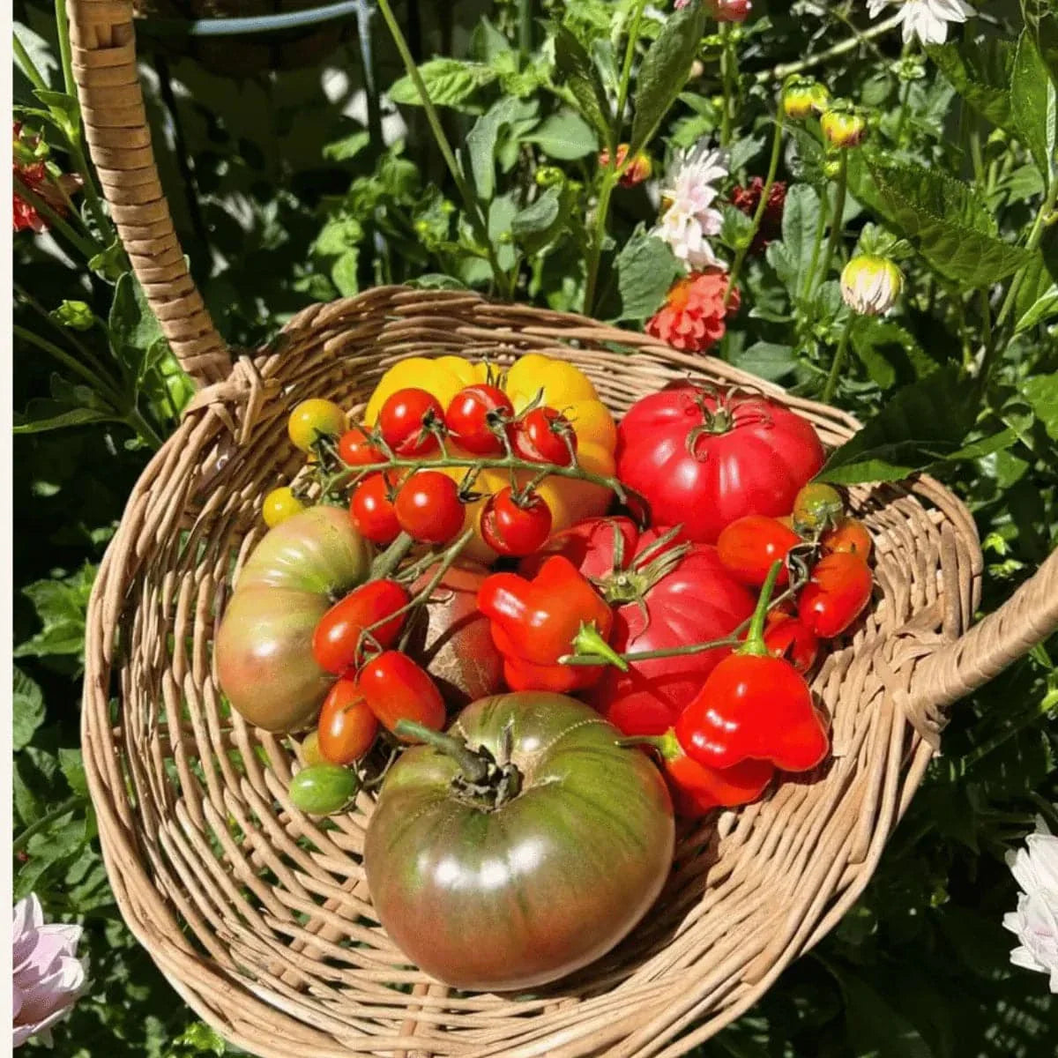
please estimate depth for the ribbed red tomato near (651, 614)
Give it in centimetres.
Around 61.0 cm.
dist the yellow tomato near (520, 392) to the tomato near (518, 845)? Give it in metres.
Around 0.206 m.
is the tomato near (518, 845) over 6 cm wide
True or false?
True.
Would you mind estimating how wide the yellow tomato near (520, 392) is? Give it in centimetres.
Around 9.0 cm.
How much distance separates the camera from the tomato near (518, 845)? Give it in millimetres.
Around 532 mm.
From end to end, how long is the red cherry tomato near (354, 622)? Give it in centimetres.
Around 4.2 cm.
